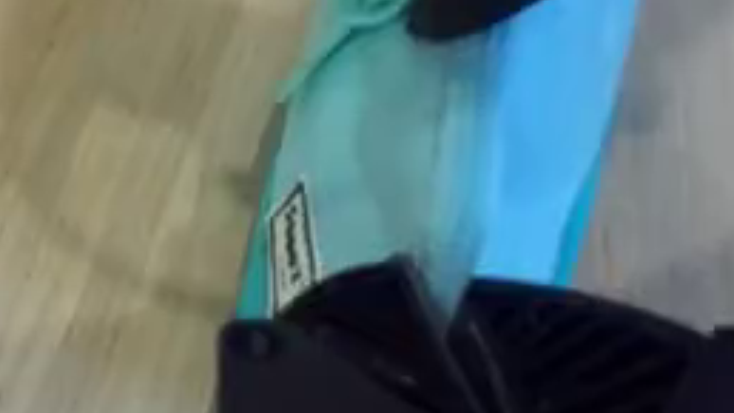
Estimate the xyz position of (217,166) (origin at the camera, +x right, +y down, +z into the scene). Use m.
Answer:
(-0.048, -0.013, 0.327)

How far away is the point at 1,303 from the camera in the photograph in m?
0.28

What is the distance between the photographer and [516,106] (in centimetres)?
22.7

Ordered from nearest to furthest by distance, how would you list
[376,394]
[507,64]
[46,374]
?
[376,394]
[507,64]
[46,374]

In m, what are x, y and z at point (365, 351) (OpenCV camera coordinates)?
(0.000, 0.020, 0.145)

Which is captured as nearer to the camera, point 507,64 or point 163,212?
point 507,64

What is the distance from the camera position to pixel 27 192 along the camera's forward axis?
308mm

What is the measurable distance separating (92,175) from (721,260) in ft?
0.65

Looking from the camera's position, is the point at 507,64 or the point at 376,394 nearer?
the point at 376,394

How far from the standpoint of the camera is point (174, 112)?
33.7 cm

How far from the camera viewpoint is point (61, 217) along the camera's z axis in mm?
305

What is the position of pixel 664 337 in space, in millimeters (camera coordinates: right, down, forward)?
(40, 18, 150)

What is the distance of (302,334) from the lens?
0.478 ft

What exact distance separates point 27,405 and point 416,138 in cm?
13.0

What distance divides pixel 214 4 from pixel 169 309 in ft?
0.42

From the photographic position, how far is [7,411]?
0.27m

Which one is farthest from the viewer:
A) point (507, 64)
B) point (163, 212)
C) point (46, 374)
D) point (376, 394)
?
point (163, 212)

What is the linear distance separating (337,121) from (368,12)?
0.03m

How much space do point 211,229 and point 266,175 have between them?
1.07 inches

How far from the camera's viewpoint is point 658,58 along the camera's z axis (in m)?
0.39

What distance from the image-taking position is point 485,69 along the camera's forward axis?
223 mm

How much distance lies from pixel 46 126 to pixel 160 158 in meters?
0.04
